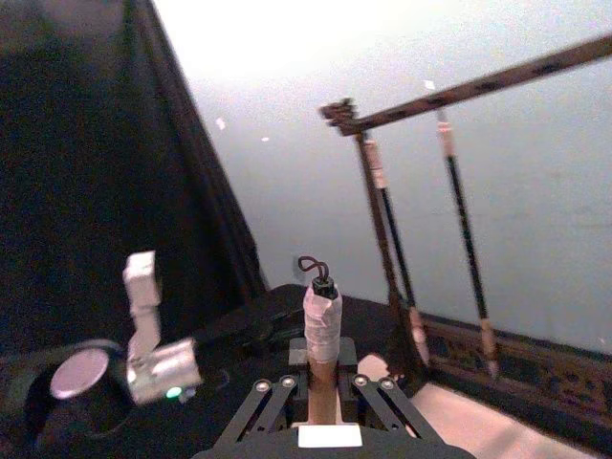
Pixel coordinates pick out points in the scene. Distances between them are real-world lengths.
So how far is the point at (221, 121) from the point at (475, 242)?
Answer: They're about 0.703 m apart.
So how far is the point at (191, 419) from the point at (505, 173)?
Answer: They're about 0.565 m apart.
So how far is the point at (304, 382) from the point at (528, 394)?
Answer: They're about 0.317 m apart.
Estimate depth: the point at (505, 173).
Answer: Maybe 0.467 m.
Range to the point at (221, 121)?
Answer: About 0.976 m from the camera.
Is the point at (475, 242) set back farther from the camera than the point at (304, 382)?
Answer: Yes
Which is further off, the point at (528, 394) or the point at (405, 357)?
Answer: Looks like the point at (405, 357).
